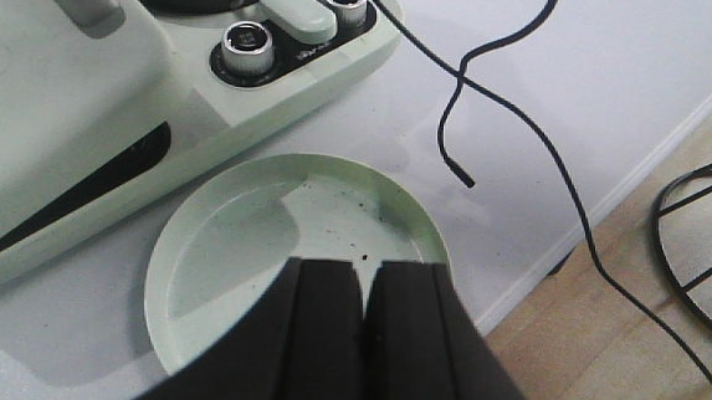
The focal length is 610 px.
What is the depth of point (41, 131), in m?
0.298
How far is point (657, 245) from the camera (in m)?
1.369
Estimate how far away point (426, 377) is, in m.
0.080
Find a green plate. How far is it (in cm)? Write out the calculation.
Pixel: (271, 209)
Edge pixels: (146, 291), (406, 192)
Span in pixels = √((406 − 146)² + (291 − 192)²) = 278 px
Actual span ≈ 17.6 cm
Depth = focal length × actual span ÷ span in pixels = 610 × 17.6 ÷ 278 = 38.6 cm
